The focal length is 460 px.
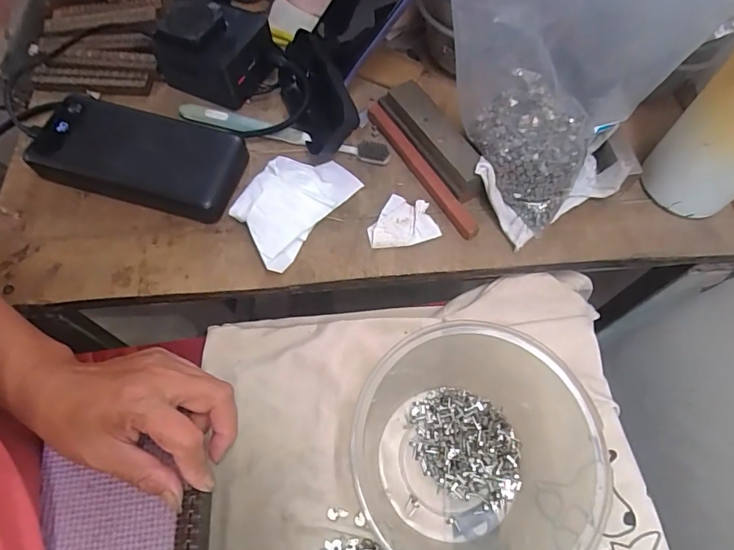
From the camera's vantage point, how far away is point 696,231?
0.364 metres

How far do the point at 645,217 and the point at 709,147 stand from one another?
0.222ft

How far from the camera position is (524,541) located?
0.300m

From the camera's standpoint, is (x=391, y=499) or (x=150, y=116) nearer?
(x=391, y=499)

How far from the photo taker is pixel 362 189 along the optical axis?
0.372 m

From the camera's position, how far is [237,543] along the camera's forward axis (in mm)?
289

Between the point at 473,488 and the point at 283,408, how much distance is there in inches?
5.53

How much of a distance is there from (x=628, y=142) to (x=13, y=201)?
502mm

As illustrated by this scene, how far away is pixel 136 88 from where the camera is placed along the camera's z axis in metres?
0.415

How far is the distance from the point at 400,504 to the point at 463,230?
199mm

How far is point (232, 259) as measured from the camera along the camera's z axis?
353 mm

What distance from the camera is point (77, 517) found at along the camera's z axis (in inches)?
11.77

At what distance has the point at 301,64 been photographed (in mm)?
397

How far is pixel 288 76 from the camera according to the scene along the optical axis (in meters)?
0.407

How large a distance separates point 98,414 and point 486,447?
0.809ft

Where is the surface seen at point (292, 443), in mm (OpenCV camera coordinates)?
(-50, 113, 314)

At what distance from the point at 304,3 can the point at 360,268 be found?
0.901ft

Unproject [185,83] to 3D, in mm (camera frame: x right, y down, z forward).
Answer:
(-159, -168, 411)

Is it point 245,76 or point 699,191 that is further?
point 245,76

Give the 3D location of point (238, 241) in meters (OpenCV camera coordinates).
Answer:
(-0.097, -0.026, 0.358)

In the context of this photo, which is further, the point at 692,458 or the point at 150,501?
the point at 692,458

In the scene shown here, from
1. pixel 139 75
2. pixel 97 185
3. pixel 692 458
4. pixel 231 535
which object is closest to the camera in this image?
pixel 231 535

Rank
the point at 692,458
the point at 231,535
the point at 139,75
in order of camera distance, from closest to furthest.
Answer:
1. the point at 231,535
2. the point at 139,75
3. the point at 692,458
